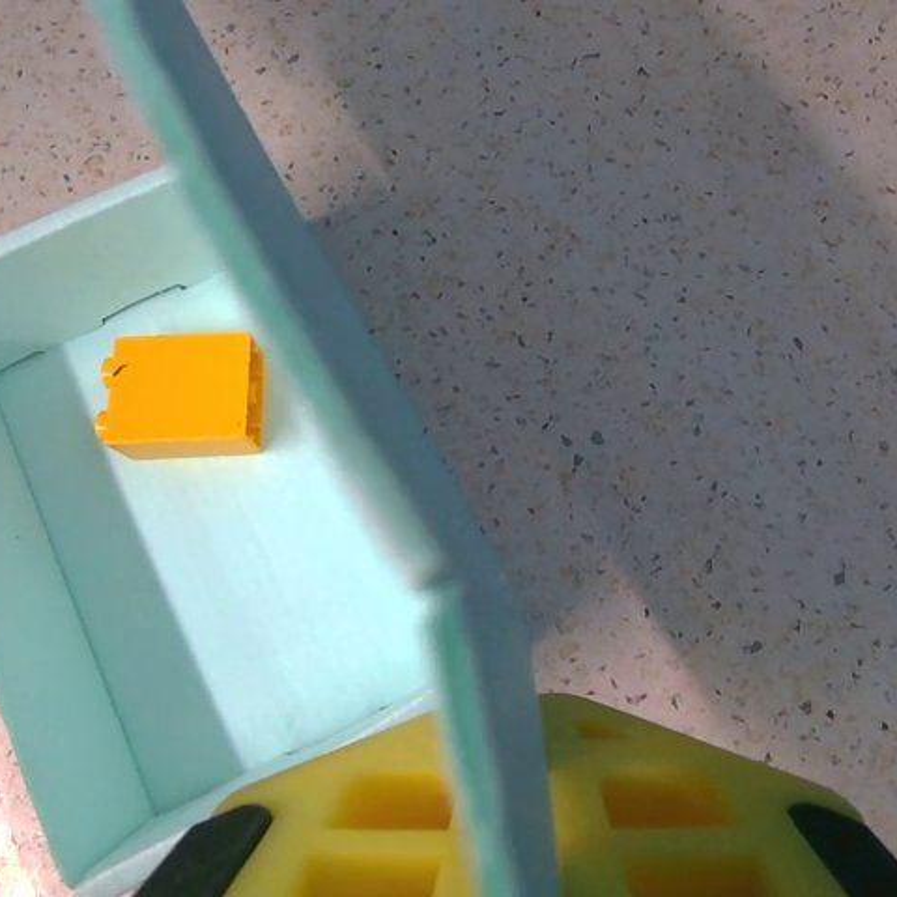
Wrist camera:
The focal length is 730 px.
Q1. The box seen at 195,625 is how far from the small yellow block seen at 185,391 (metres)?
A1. 0.063 metres.

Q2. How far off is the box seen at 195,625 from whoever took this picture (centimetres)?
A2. 19.7 centimetres.

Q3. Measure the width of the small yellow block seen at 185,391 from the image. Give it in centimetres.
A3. 4.1 centimetres.

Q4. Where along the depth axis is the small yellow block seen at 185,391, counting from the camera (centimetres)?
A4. 19.9 centimetres.

